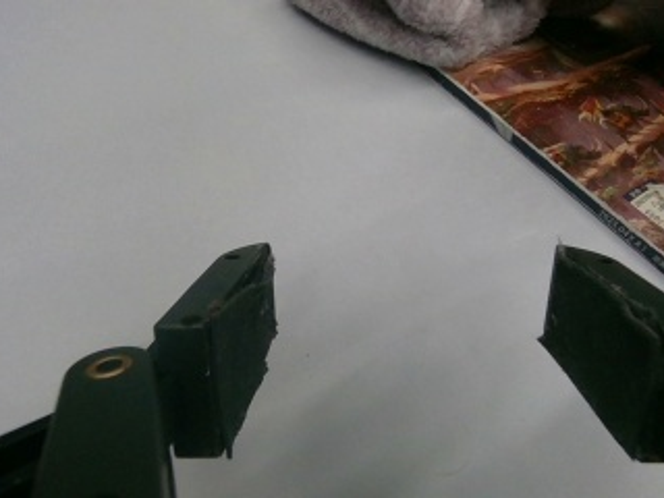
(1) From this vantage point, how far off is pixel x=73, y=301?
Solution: About 142 mm
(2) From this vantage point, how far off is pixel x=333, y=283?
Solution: About 148 mm
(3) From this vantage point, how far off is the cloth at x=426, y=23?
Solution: About 206 mm
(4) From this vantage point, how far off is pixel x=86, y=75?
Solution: About 210 mm
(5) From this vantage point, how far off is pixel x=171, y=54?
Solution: About 222 mm
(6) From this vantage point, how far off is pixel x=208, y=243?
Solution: About 156 mm
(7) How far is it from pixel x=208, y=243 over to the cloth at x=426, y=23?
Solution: About 143 mm
